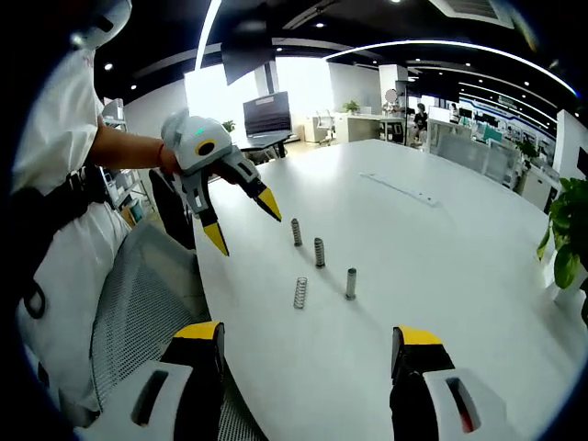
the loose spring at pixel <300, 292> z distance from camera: 0.294m
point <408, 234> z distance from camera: 0.370m
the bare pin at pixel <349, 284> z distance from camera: 0.257m
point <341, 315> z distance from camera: 0.254m
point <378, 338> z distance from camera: 0.217m
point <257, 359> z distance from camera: 0.212m
